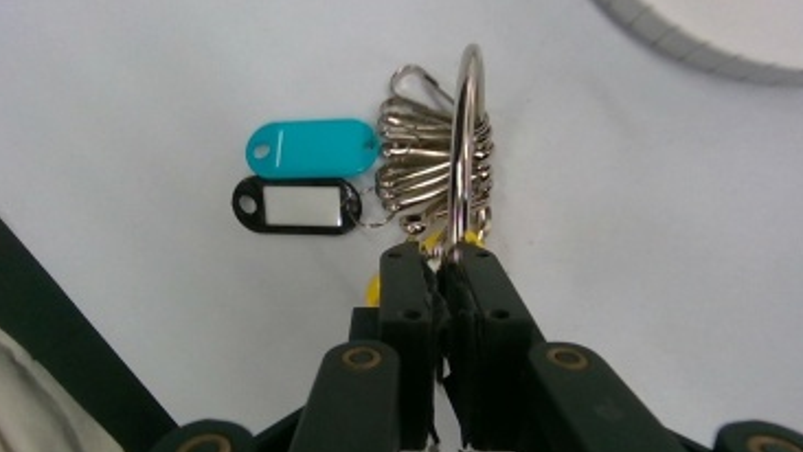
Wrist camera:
1. How far does the teal tag seen at (321, 148) extend at its longest, in centimeters? Answer in JSON.
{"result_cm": 4.7}
2. How much jaw opening does the teal tag seen at (321, 148) require, in centimeters? Answer in JSON.
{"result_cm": 1.9}
3. How far does the camera sit from the teal tag seen at (321, 148), in centimeters? Answer in JSON.
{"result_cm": 16.6}
